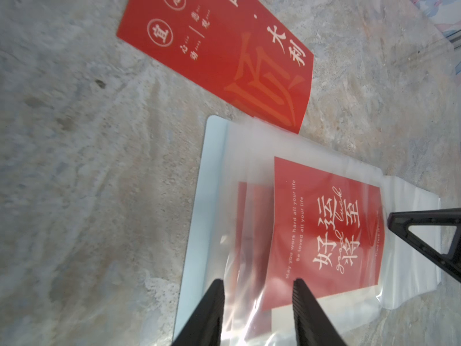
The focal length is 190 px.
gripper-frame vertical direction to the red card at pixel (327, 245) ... down
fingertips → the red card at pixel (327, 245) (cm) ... 7.5
